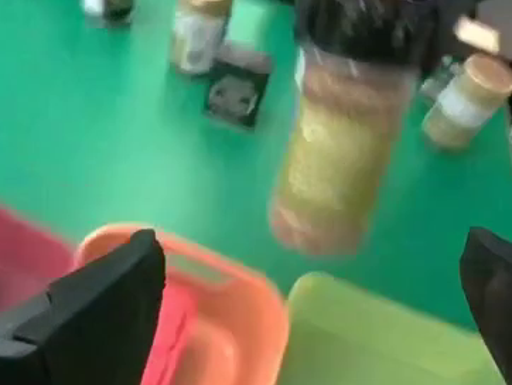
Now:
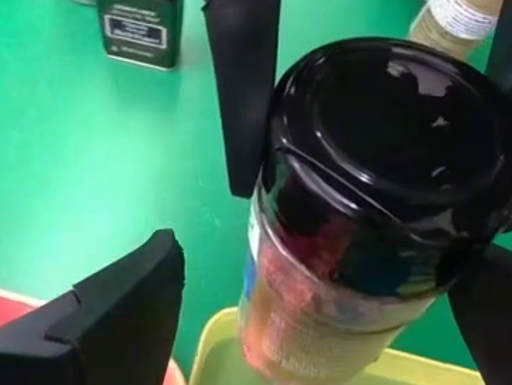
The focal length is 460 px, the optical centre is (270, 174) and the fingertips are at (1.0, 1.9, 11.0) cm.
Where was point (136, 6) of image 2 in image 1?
[239, 81]
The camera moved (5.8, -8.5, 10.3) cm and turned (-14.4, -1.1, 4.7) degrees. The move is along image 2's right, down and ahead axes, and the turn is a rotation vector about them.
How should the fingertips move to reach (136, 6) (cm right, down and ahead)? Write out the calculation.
In image 1: (239, 81)
Lens distortion: small
Without the rotation = (239, 81) rotated by (14.4, 1.1, -4.7) degrees = (232, -45)
Disparity in x = 232 - 136 = 96 px
Pixels from centre = 232 - 270 = -38 px
Depth = (focal length · move right - pixels from centre · move ahead) / disparity = (460 · 5.8 - (-38) · 10.3) / 96 = (2668 - (-391.4)) / 96 = 3059.4 / 96 = 31.9 cm
Right of the camera = (x - centre x) · depth / focal length = (136 - 270) · 31.9 / 460 = -9.3 cm
Down from the camera = (y - centre y) · depth / focal length = (6 - 174) · 31.9 / 460 = -11.7 cm
Offset = (right, down, depth) - fingertips = (-9.3, -11.7, 31.9) - (1.0, 1.9, 11.0) = (-10.3, -13.6, 20.9) cm
Between the fingers? no
